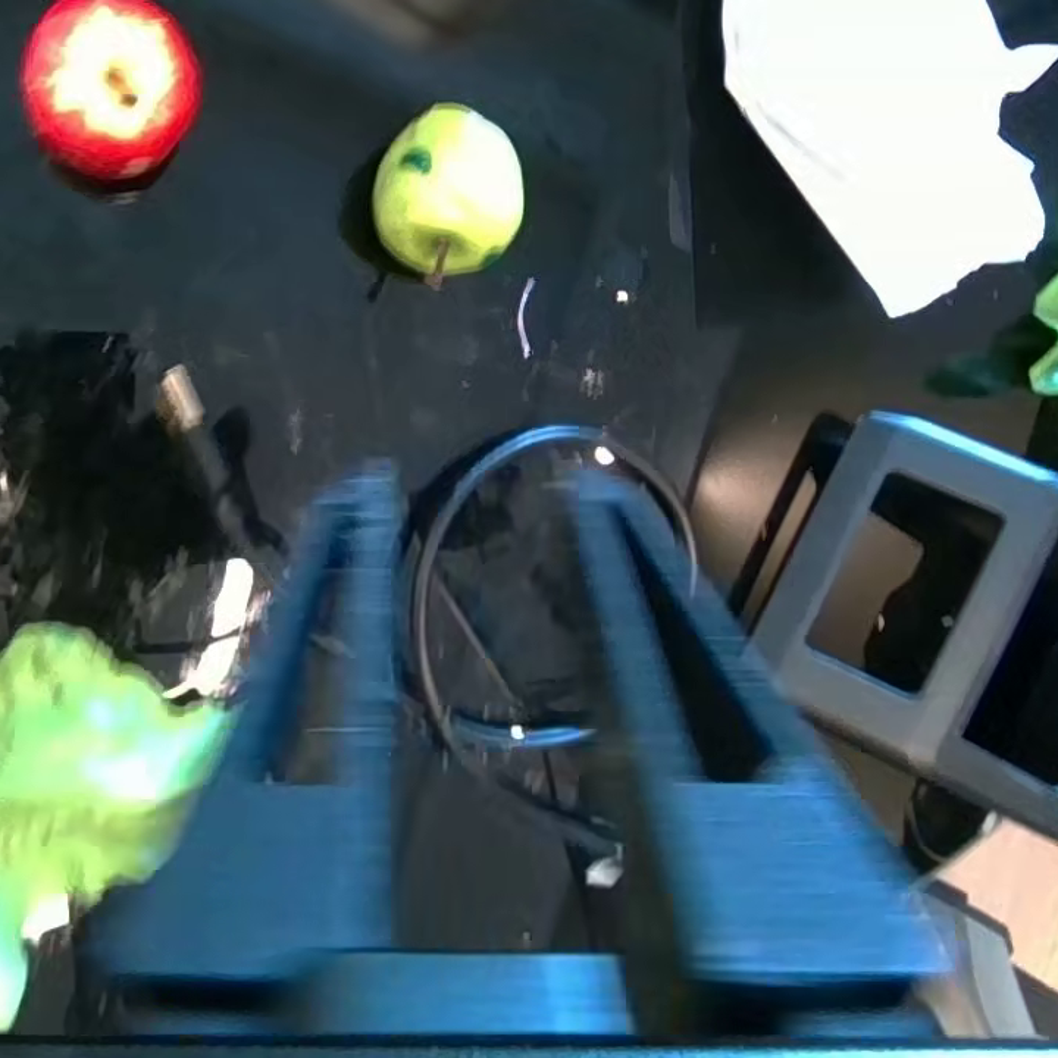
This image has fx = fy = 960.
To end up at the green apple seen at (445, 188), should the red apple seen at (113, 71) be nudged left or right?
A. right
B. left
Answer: A.
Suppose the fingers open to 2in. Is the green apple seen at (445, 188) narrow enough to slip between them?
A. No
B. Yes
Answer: B.
